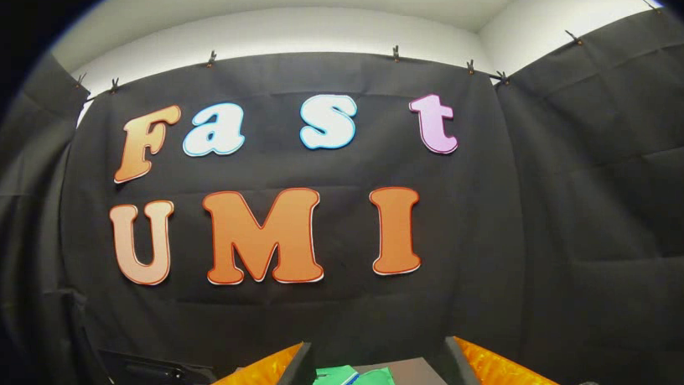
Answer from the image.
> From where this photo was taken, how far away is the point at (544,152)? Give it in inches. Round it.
34
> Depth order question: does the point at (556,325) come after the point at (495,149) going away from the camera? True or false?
False
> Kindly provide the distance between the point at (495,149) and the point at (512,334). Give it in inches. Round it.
35
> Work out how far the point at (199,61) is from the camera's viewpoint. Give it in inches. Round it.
42
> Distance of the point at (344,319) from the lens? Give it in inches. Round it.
31
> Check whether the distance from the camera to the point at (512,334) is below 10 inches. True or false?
False
